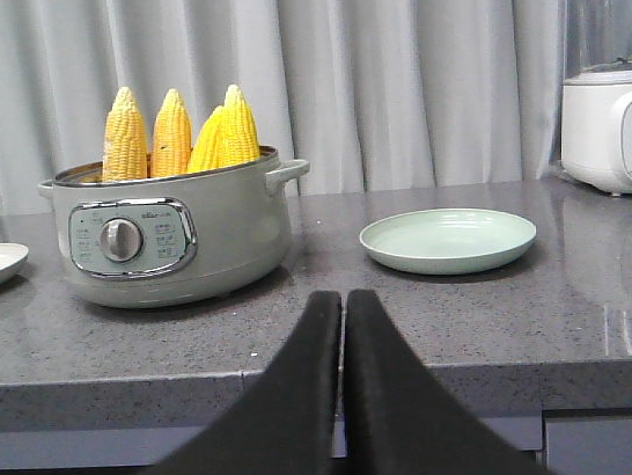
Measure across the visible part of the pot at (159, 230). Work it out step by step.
Physical span ≈ 22.8 cm
Opposite edges: (57, 241), (288, 218)
Span in pixels = √((288 − 57)² + (241 − 218)²) = 232 px
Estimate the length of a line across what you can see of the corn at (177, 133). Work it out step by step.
Physical span ≈ 4.3 cm
Opposite edges: (154, 132), (190, 135)
Span in pixels = √((190 − 154)² + (135 − 132)²) = 36 px
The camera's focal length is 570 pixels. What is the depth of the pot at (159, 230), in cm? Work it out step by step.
Depth = focal length × physical span ÷ span in pixels = 570 × 22.8 ÷ 232 = 56.0 cm
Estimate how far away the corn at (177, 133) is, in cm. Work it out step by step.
Depth = focal length × physical span ÷ span in pixels = 570 × 4.3 ÷ 36 = 68.1 cm
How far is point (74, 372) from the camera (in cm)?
46.4
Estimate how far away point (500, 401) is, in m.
0.43
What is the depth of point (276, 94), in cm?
102.0
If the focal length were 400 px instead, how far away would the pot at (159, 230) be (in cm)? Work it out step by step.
Depth = focal length × physical span ÷ span in pixels = 400 × 22.8 ÷ 232 = 39.3 cm
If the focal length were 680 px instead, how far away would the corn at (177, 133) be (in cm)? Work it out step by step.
Depth = focal length × physical span ÷ span in pixels = 680 × 4.3 ÷ 36 = 81.2 cm
